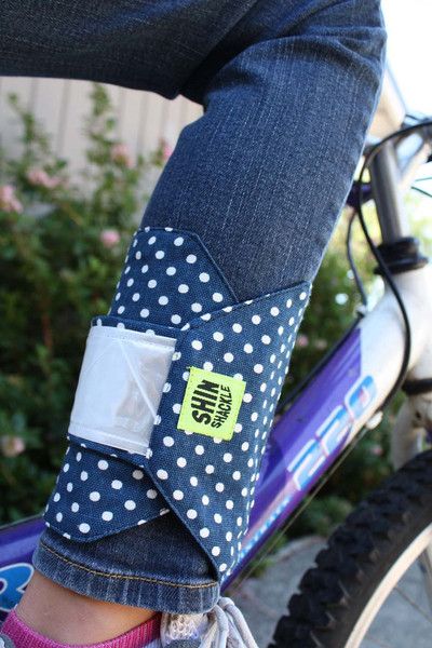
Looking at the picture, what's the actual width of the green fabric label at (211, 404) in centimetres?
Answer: 4
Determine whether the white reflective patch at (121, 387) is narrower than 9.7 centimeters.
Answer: yes
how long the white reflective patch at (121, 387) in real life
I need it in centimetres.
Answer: 8
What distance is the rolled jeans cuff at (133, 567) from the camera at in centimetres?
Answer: 77
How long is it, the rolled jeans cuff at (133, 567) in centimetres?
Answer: 13
